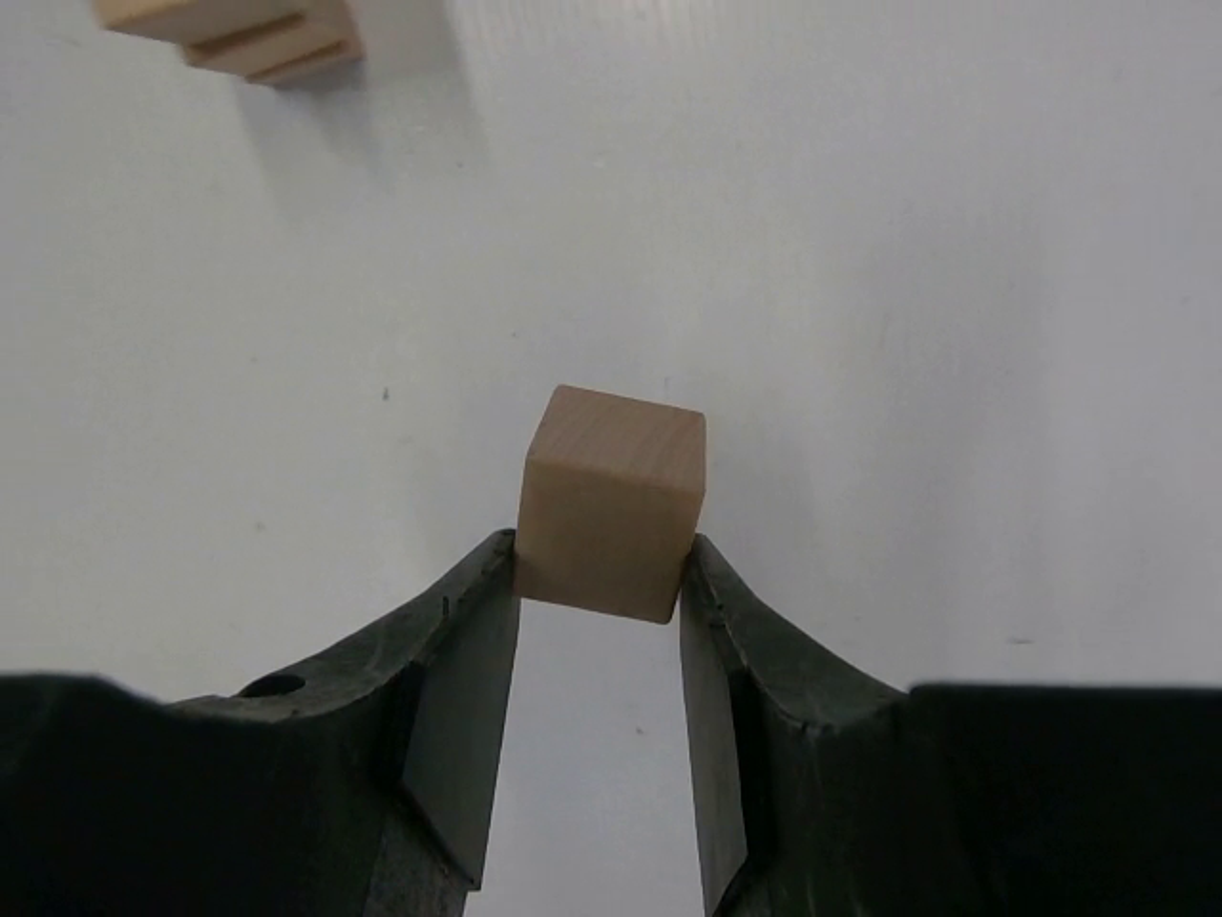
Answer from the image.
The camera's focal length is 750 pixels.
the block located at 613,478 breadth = 3 centimetres.
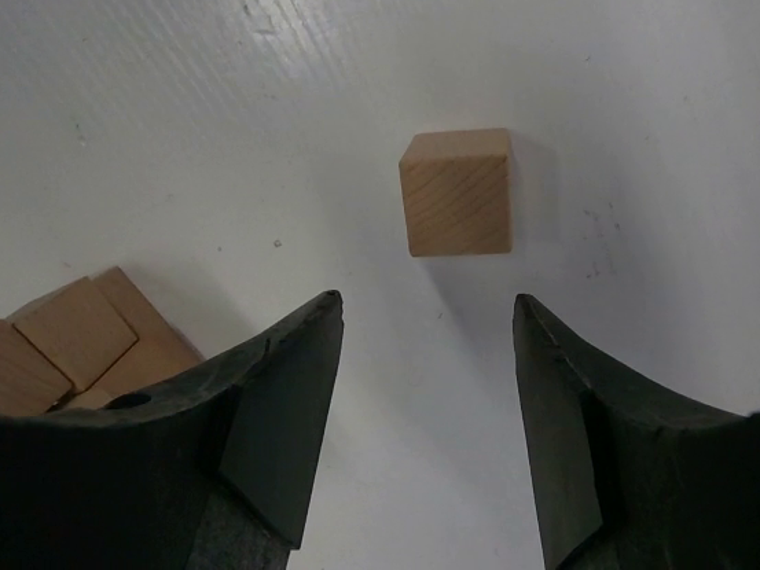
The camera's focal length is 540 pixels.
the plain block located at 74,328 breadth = 3 centimetres.
